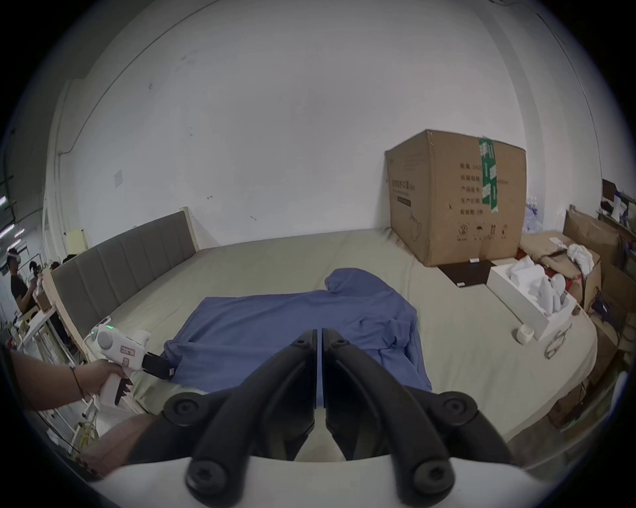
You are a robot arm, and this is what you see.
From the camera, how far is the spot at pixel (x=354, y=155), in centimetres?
around 105.2 cm
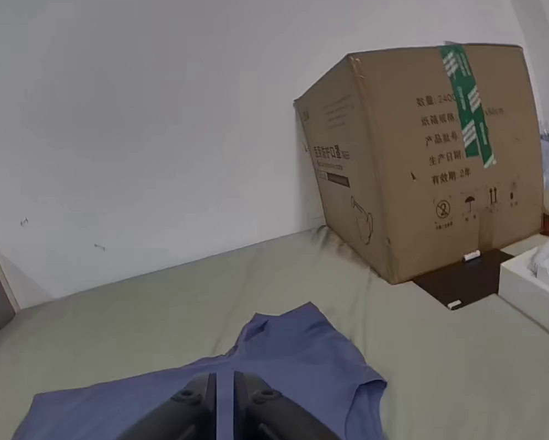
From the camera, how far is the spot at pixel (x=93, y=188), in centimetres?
around 112.0 cm
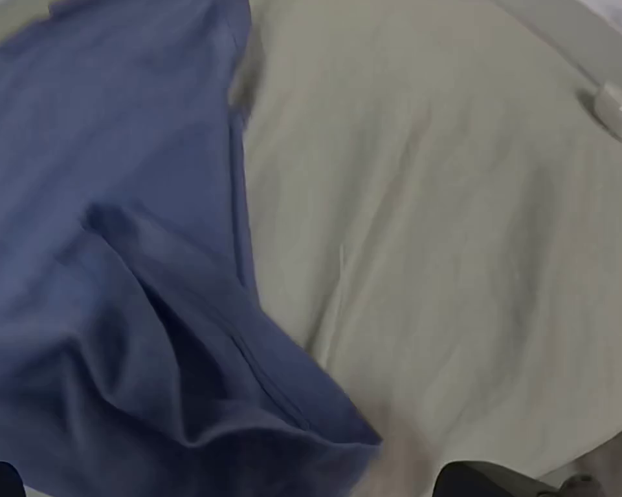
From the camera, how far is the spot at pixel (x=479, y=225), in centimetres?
around 16.5 cm
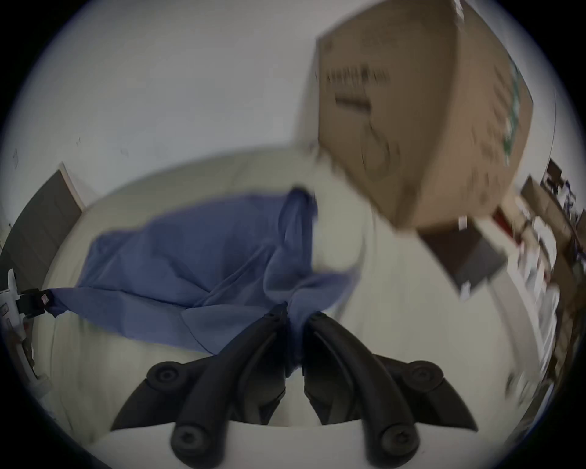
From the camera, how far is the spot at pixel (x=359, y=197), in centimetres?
around 32.8 cm
